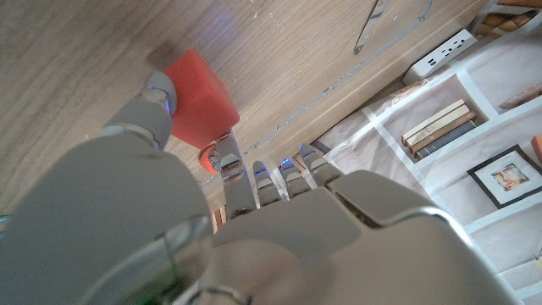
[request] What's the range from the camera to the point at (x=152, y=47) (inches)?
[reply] The camera is 5.6 inches from the point at (x=152, y=47).
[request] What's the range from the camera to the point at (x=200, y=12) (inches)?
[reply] The camera is 5.5 inches from the point at (x=200, y=12).
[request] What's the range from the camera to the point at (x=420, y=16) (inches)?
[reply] The camera is 12.1 inches from the point at (x=420, y=16).
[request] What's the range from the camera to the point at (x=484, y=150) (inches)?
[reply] The camera is 17.2 inches from the point at (x=484, y=150).
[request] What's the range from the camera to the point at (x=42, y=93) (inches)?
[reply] The camera is 5.1 inches from the point at (x=42, y=93).
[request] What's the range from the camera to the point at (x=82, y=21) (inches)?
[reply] The camera is 4.4 inches from the point at (x=82, y=21).
